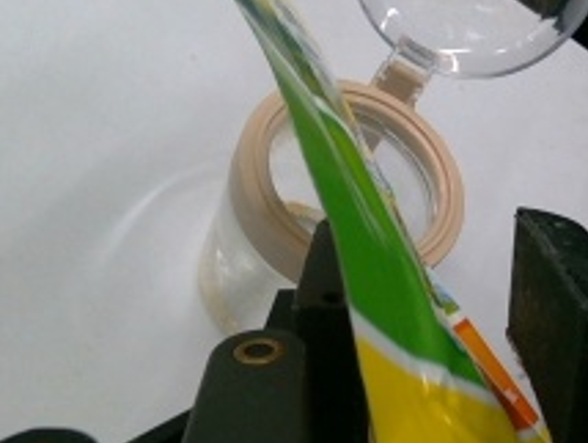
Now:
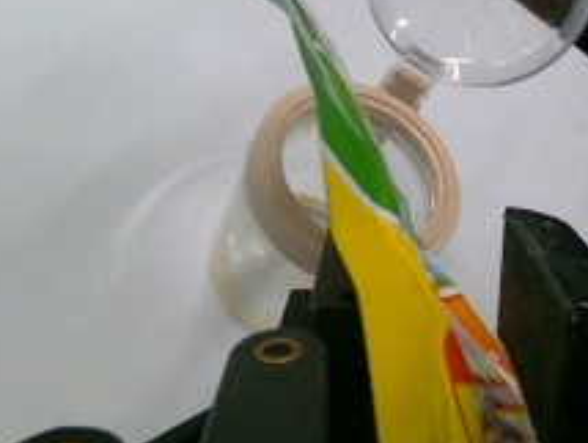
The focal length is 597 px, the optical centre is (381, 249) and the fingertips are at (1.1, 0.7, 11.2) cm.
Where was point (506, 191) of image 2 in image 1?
[508, 189]
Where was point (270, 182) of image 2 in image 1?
[258, 191]
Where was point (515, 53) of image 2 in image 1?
[516, 40]
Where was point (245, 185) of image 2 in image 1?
[231, 196]
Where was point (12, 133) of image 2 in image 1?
out of view
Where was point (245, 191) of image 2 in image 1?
[231, 201]
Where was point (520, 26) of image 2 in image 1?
[517, 15]
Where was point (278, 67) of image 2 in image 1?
[262, 70]
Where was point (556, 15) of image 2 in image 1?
[556, 0]
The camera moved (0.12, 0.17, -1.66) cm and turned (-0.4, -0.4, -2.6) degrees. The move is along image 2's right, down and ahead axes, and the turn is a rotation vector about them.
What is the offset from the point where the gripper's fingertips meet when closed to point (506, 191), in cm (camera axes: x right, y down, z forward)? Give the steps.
Match in image 1: (508, 189)
Lens distortion: small
Without the rotation = (508, 189) rotated by (0.4, 0.4, 2.6) degrees = (515, 191)
Shift in x = 515 - 506 = 9 px, too small to triangulate
Estimated depth ~ 37.0 cm
Right of the camera = (x - centre x) * depth / focal length = (506 - 381) * 37.0 / 597 = 7.7 cm
Down from the camera = (y - centre y) * depth / focal length = (191 - 249) * 37.0 / 597 = -3.6 cm
From the fingertips = (right, down, depth) - fingertips = (7.7, -3.6, 37.0) - (1.1, 0.7, 11.2) = (6.6, -4.3, 25.8) cm
If I closed now, would that point be between the fingertips? no
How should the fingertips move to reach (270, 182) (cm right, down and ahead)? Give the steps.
Match in image 1: (258, 191)
Lens distortion: small
Without the rotation = (258, 191) rotated by (0.4, 0.4, 2.6) degrees = (265, 181)
Shift in x = 265 - 270 = -5 px, too small to triangulate
Estimated depth ~ 19.9 cm
Right of the camera = (x - centre x) * depth / focal length = (270 - 381) * 19.9 / 597 = -3.7 cm
Down from the camera = (y - centre y) * depth / focal length = (182 - 249) * 19.9 / 597 = -2.2 cm
From the fingertips = (right, down, depth) - fingertips = (-3.7, -2.2, 19.9) - (1.1, 0.7, 11.2) = (-4.8, -2.9, 8.7) cm
If I closed now, would that point be between the fingertips? no
